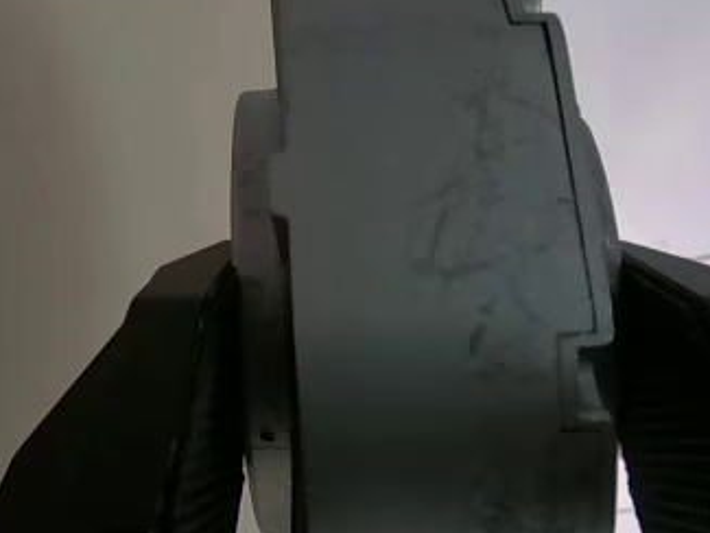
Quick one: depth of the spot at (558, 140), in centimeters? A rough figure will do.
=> It's 8 cm away.
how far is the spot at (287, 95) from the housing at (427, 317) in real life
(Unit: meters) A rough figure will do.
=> About 0.03 m apart.
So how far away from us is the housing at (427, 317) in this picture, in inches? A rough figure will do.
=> Depth: 3 in.
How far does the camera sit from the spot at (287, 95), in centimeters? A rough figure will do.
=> Close to 8 cm.
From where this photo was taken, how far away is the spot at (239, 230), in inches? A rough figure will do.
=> 4 in.
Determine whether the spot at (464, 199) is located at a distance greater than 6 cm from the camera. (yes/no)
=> Yes.
